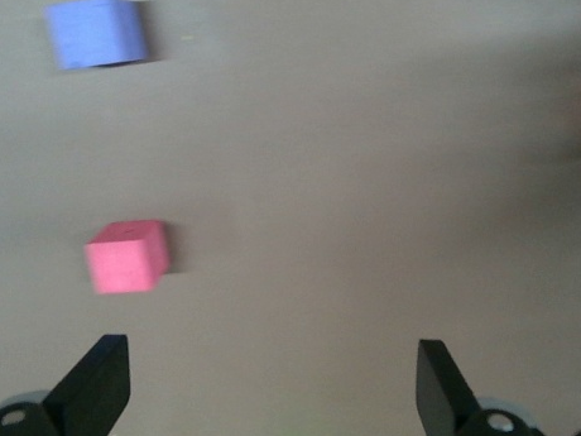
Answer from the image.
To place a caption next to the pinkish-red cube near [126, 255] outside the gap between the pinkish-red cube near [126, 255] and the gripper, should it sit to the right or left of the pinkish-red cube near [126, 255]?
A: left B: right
A

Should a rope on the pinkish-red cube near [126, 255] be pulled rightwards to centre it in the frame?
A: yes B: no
A

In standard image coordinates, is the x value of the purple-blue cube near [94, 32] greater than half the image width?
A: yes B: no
B

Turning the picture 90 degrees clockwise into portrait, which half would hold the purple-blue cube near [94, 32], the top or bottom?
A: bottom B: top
B

